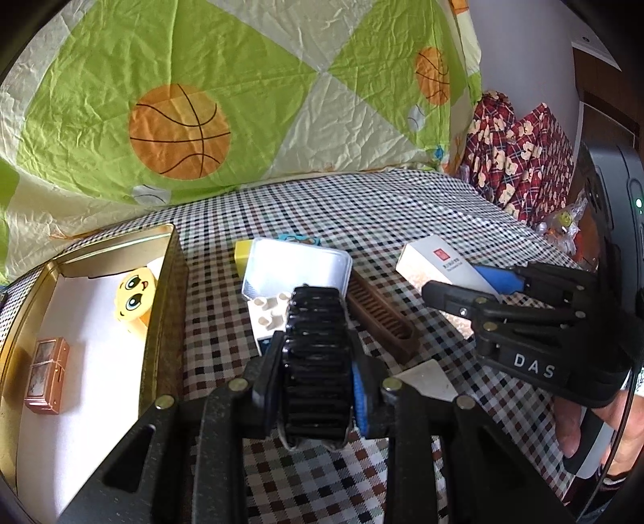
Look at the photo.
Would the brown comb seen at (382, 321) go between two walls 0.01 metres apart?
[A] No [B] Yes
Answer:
A
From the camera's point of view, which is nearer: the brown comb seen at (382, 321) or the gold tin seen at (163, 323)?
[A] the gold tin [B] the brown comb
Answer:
A
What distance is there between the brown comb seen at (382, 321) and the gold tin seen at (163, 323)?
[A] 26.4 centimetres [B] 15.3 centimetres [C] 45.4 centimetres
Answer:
B
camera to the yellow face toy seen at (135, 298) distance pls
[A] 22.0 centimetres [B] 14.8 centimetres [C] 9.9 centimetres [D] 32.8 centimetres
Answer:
B
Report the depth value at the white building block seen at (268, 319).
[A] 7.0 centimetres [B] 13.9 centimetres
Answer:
B
